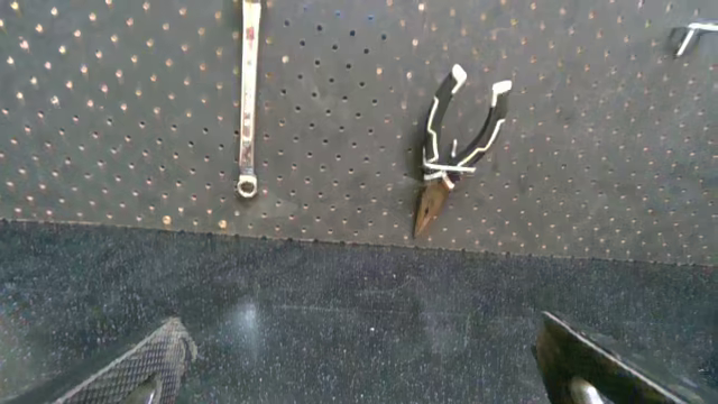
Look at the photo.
**Question:** you're the gripper. is the pliers at column 442, row 173 less than 200 millimetres from your fingertips? True or false?
**Answer:** False

**Question:** you're the gripper. is the wrench at column 242, row 189 less than 100 millimetres from your fingertips? True or false?
**Answer:** False

**Question:** you're the gripper. is the pegboard at column 595, row 183 less than 610 millimetres from your fingertips? True or false?
**Answer:** True

